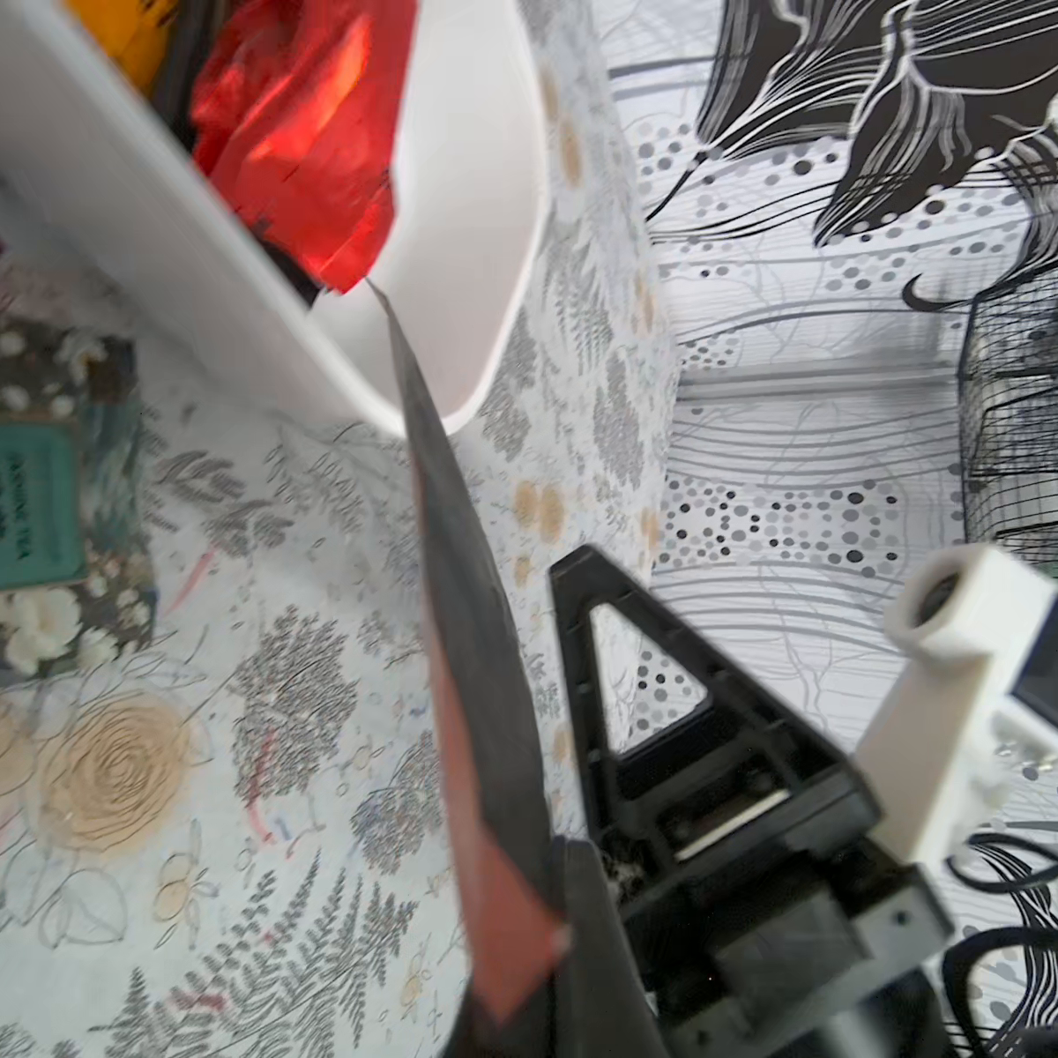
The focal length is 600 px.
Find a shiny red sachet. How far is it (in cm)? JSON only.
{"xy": [304, 75], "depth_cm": 13.4}
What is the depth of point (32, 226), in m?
0.14
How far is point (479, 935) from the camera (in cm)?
7.1
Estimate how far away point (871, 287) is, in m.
0.62
